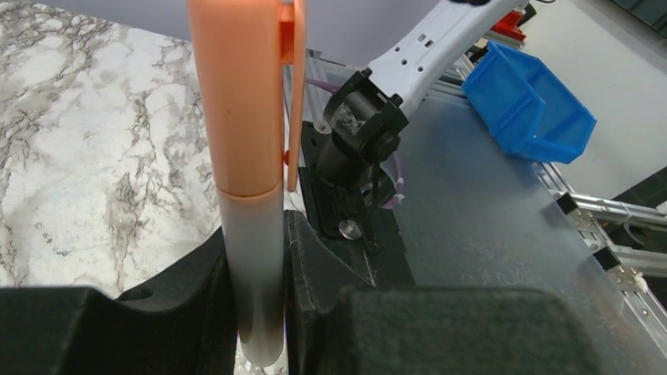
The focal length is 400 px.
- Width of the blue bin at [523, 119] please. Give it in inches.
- roughly 10.1 inches
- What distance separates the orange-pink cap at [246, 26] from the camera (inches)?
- roughly 2.3 inches
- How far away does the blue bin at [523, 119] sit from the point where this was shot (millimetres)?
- roughly 719 millimetres
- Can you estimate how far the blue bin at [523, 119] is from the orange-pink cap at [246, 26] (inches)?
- roughly 31.5 inches
